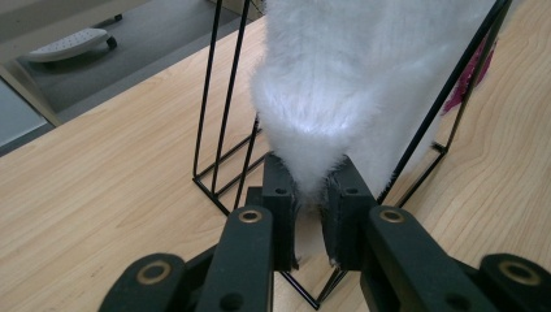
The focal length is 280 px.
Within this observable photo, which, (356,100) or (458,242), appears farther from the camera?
(458,242)

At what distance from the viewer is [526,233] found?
0.220 metres

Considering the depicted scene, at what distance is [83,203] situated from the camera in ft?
0.890

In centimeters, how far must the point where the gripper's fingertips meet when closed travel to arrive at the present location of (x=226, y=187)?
16.4

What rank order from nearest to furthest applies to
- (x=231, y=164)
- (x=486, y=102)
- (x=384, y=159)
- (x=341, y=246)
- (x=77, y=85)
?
(x=341, y=246) < (x=384, y=159) < (x=231, y=164) < (x=486, y=102) < (x=77, y=85)

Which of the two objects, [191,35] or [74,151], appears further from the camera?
[191,35]

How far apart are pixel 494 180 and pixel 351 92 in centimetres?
23.5

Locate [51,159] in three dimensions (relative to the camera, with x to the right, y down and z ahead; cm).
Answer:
(-25.0, 0.3, 31.1)

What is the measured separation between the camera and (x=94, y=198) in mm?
274

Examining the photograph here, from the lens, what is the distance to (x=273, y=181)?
8.5 cm

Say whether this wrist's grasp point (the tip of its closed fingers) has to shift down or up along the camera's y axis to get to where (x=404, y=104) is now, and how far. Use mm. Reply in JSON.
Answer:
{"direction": "up", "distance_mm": 28}

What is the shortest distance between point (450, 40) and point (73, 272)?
11.74 inches

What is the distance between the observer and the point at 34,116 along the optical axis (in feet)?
3.615

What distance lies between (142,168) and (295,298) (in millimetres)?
198

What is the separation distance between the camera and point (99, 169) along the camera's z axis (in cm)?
29.6

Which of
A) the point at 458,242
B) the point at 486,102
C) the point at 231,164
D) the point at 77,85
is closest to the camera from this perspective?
the point at 458,242

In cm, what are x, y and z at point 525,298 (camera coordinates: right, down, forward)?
(4.2, 2.4, 4.7)

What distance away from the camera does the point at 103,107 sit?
1.174ft

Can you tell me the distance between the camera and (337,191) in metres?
0.080

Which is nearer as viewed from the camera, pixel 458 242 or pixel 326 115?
pixel 326 115

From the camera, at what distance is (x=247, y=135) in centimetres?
30.7

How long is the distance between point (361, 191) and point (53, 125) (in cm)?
145.2

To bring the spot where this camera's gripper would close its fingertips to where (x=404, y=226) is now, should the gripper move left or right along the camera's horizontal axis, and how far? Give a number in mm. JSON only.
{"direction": "right", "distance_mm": 20}

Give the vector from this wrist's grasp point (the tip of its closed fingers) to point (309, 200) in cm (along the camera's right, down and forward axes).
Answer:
(0.2, 0.8, -1.6)

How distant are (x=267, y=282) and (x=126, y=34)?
1.990 metres

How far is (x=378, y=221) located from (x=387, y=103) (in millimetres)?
54

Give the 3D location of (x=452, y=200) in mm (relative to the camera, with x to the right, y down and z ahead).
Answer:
(152, 38, 241)
